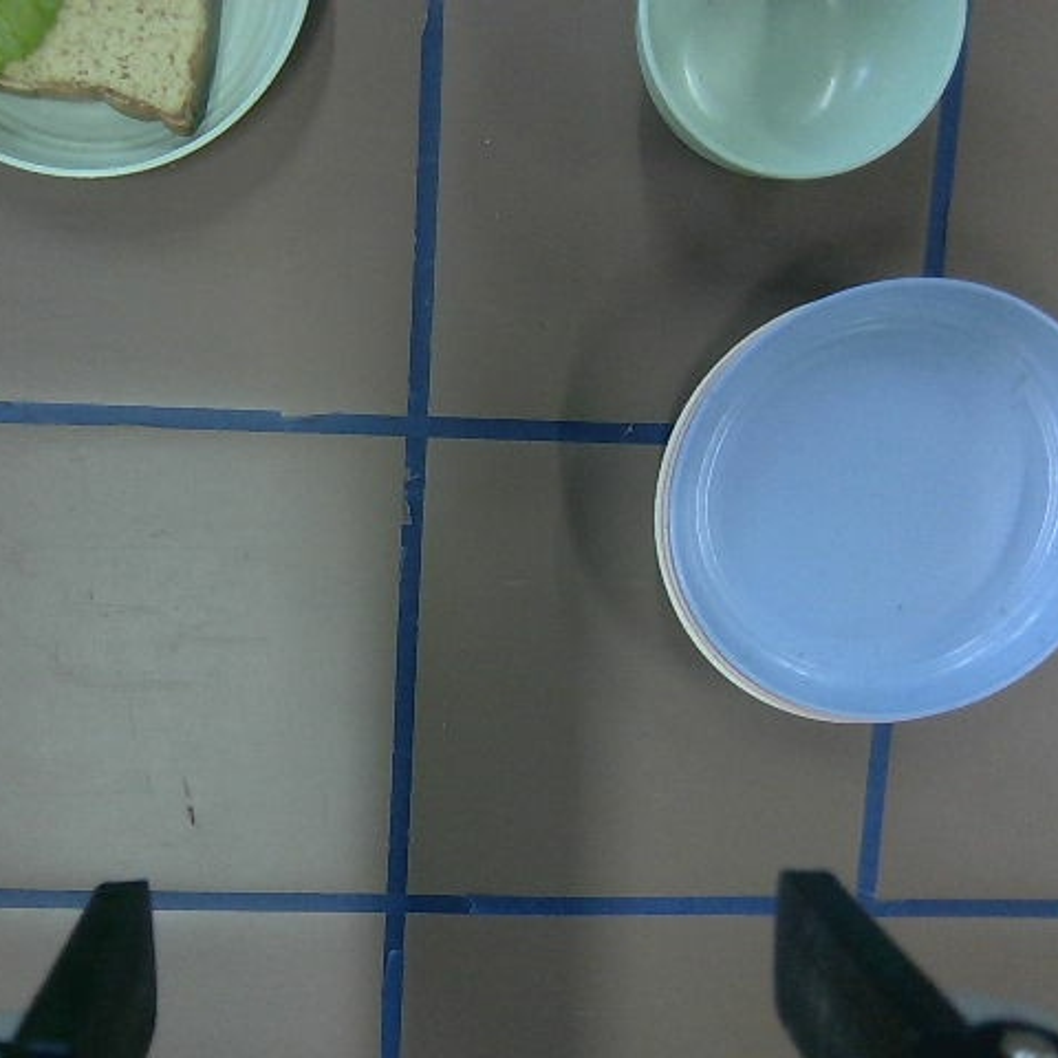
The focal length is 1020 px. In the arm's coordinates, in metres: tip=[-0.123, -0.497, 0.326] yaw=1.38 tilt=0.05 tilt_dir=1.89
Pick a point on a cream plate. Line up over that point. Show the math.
Cream plate: pixel (51, 137)
Where the gripper would land: (377, 591)
Gap right in the image ≈ -0.141 m
Gap up in the image ≈ 0.209 m
Image right, in the arm's axes = (cos(yaw), sin(yaw)) = (cos(1.38), sin(1.38)) = (0.190, 0.982)
Image up, in the arm's axes = (-sin(yaw), cos(yaw)) = (-0.982, 0.190)
Move = gap right × image right + gap up × image up = -0.141 × (0.190, 0.982) + 0.209 × (-0.982, 0.190) = (-0.232, -0.099) m
Goal = tip + move = (-0.123, -0.497) + (-0.232, -0.099) = (-0.355, -0.596) m
Distance to move = √((-0.232)² + (-0.099)²) = 0.252 m
Lined up before the move (within 0.02 m)? 0.252 ≥ 0.02, so no
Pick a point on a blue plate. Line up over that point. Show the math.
Blue plate: pixel (869, 486)
Where the gripper would land: (377, 591)
Gap right in the image ≈ 0.236 m
Gap up in the image ≈ 0.046 m
Image right, in the arm's axes = (cos(yaw), sin(yaw)) = (cos(1.38), sin(1.38)) = (0.190, 0.982)
Image up, in the arm's axes = (-sin(yaw), cos(yaw)) = (-0.982, 0.190)
Move = gap right × image right + gap up × image up = 0.236 × (0.190, 0.982) + 0.046 × (-0.982, 0.190) = (0.000, 0.240) m
Goal = tip + move = (-0.123, -0.497) + (0.000, 0.240) = (-0.123, -0.257) m
Distance to move = √(0.000² + 0.240²) = 0.240 m
Lined up before the move (within 0.02 m)? 0.240 ≥ 0.02, so no
